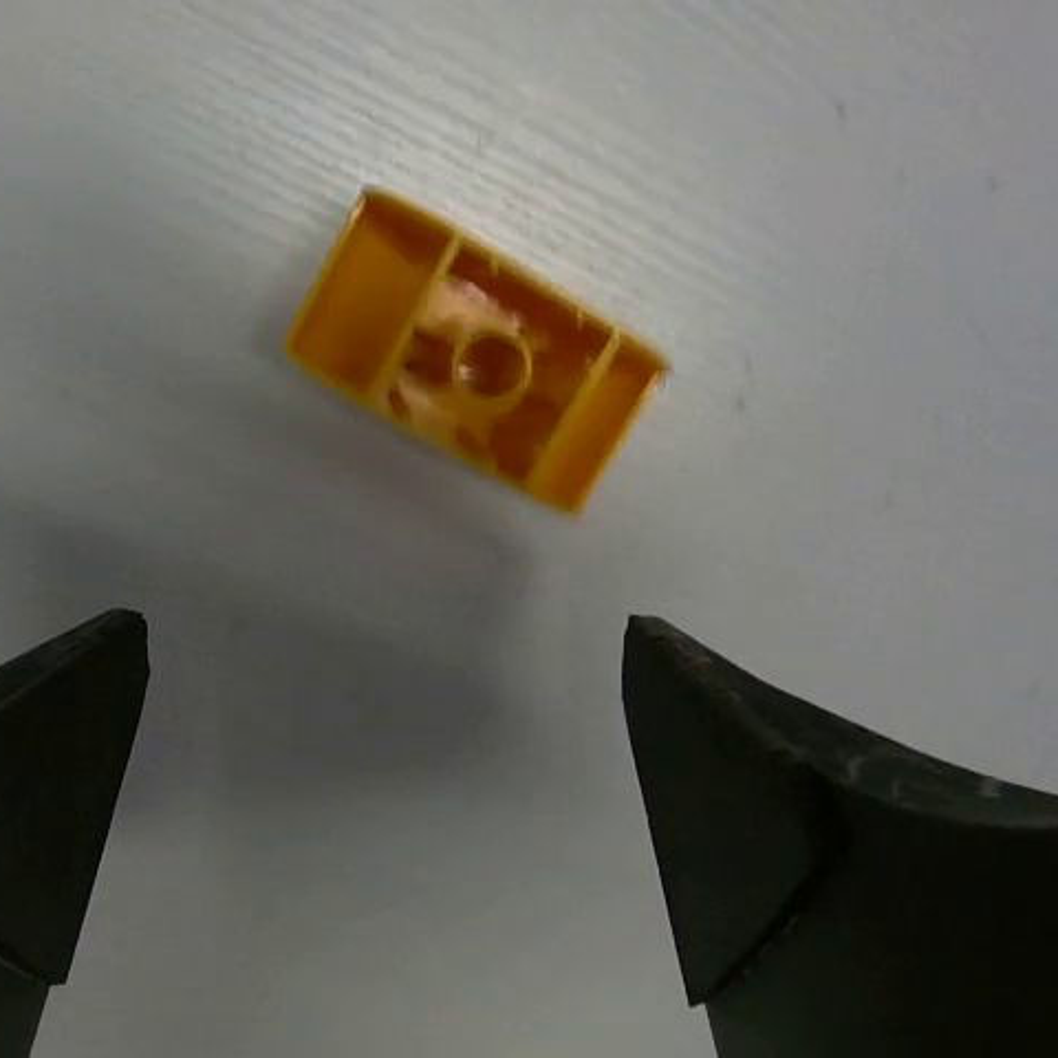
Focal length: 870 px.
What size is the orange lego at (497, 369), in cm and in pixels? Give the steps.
Real size ≈ 6.3 cm
Edges: (325, 267), (620, 442)
Apparent size = √((620 − 325)² + (442 − 267)²) = 343 px
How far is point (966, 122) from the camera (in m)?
0.18
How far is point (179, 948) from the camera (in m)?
0.22
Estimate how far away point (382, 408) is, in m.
0.14
